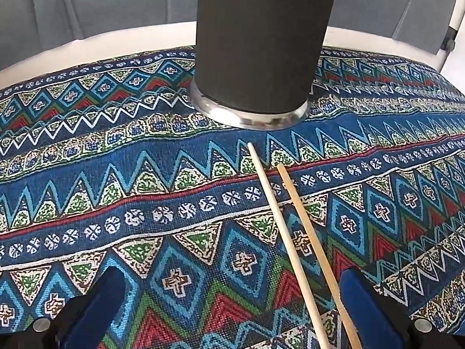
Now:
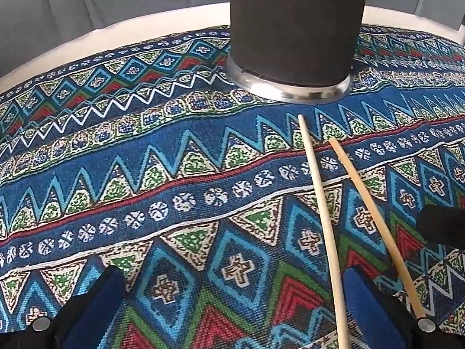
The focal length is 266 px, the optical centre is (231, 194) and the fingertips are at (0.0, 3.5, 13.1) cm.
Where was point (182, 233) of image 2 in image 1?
[130, 244]
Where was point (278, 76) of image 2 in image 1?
[235, 102]
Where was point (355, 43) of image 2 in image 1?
[317, 70]
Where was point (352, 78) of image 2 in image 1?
[310, 104]
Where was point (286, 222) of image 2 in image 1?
[222, 245]
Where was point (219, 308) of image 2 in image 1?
[158, 313]
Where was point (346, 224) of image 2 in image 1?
[282, 246]
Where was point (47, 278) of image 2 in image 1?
[15, 278]
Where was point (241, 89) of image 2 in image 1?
[200, 113]
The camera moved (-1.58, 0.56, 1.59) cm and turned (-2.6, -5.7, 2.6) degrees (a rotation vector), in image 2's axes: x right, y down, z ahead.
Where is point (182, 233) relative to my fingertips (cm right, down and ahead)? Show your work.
In image 1: (130, 244)
Lens distortion: too large to triangulate
Estimated depth ≈ 12.8 cm
Right of the camera = (x - centre x) * depth / focal length = (182 - 231) * 12.8 / 266 = -2.4 cm
Down from the camera = (y - centre y) * depth / focal length = (233 - 194) * 12.8 / 266 = 1.9 cm
From the fingertips = (right, down, depth) - fingertips = (-2.4, 1.9, 12.8) - (0.0, 3.5, 13.1) = (-2.4, -1.6, -0.3) cm
Would the fingertips close on that exact spot? maybe
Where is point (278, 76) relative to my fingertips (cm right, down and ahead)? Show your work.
In image 1: (235, 102)
Lens distortion: too large to triangulate
Estimated depth ≈ 18.2 cm
Right of the camera ≈ 3.5 cm
Down from the camera ≈ -8.8 cm
From the fingertips = (right, down, depth) - fingertips = (3.5, -8.8, 18.2) - (0.0, 3.5, 13.1) = (3.5, -12.3, 5.1) cm
Would the fingertips close on that exact spot? no
